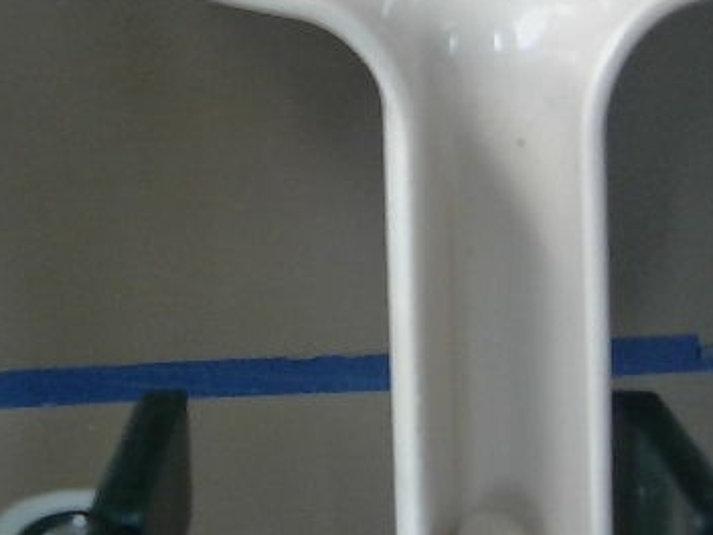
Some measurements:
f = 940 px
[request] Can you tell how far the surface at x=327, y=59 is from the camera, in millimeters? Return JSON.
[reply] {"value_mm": 184}
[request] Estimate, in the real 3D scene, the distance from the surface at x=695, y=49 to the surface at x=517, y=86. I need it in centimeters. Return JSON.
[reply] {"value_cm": 6.8}
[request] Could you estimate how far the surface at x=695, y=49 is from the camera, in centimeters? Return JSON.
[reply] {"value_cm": 18.9}
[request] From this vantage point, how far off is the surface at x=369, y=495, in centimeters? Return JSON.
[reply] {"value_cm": 21.8}
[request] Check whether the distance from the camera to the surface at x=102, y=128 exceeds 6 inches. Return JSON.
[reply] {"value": true}
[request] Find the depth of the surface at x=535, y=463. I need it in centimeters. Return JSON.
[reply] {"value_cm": 14.5}
